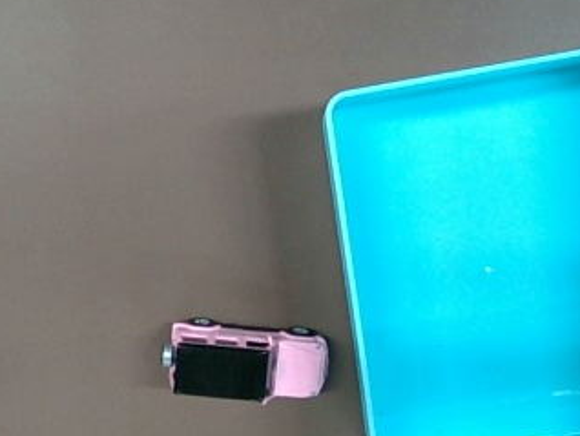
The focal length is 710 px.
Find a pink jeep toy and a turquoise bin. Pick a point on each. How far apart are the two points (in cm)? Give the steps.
Pink jeep toy: pixel (230, 362), depth ≈ 53.4 cm
Turquoise bin: pixel (531, 203), depth ≈ 53.6 cm
Difference in the image plane ≈ 25.9 cm
Depth difference = 53.6 - 53.4 = 0.2 cm
Straight-line distance = sqrt(difference in the image plane^2 + depth difference^2) = sqrt(25.9^2 + 0.2^2) = 25.9 cm
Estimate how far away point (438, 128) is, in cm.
52.8
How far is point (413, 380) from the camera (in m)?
0.562
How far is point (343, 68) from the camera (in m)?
0.524
